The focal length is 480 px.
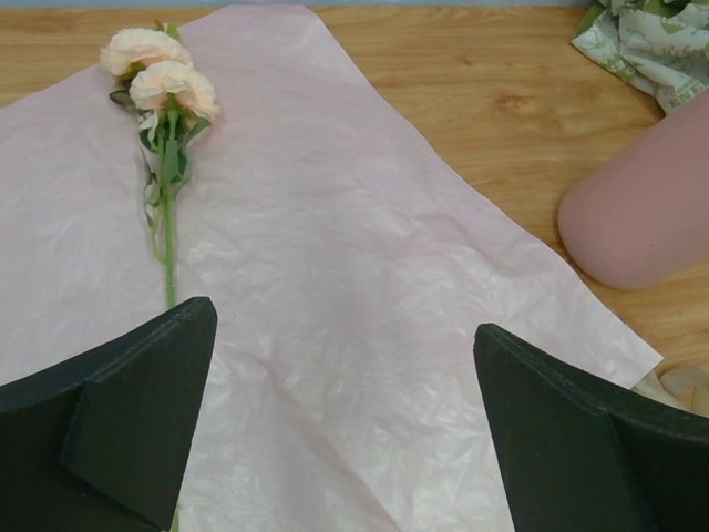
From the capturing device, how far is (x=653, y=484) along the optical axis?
6.3cm

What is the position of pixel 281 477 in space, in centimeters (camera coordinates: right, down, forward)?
(-5.4, 15.7, 35.0)

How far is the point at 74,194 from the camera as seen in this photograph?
0.397 metres

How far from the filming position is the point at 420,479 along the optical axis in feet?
1.218

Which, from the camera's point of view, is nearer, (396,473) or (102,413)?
(102,413)

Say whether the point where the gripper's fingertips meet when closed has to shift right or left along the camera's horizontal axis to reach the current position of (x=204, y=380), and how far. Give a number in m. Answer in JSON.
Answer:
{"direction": "left", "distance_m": 0.039}

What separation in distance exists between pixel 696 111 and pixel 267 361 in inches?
14.65

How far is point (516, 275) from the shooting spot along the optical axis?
451 millimetres

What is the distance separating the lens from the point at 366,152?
47.8 cm

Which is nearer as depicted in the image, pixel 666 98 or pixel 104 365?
pixel 104 365

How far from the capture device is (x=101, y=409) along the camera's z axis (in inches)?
3.22

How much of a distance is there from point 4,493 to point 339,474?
32.9 cm

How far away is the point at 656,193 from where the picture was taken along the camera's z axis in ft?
1.264

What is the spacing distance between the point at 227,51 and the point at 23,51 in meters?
0.189

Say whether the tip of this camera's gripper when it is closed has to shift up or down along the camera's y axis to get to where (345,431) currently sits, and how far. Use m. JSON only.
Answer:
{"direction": "down", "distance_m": 0.110}

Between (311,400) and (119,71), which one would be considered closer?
(311,400)

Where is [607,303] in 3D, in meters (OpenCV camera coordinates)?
(0.248, 0.037, 0.474)

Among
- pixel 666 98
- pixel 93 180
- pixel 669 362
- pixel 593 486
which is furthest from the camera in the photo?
pixel 666 98

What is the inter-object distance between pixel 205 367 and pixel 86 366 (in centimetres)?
4.8

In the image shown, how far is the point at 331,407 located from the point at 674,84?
0.539 meters

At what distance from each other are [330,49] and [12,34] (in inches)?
12.18

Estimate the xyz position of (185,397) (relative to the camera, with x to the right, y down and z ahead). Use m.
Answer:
(-0.044, 0.034, 0.123)

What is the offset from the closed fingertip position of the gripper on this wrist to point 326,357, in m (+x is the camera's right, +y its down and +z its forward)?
(-0.018, 0.055, 0.242)

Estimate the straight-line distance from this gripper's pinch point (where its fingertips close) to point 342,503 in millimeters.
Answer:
257

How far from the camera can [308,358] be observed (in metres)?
0.388

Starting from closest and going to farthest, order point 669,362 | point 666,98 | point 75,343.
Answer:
1. point 75,343
2. point 669,362
3. point 666,98

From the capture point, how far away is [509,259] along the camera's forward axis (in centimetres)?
45.5
